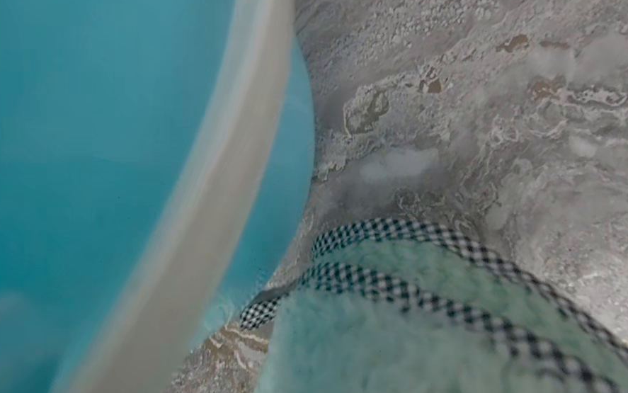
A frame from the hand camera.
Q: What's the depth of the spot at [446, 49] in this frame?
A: 19 centimetres
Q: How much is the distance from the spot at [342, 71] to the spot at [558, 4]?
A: 9 centimetres
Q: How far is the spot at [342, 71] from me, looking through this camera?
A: 20 centimetres
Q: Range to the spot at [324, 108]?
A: 20 centimetres
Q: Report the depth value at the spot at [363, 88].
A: 20 centimetres
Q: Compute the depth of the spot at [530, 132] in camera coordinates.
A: 18 centimetres
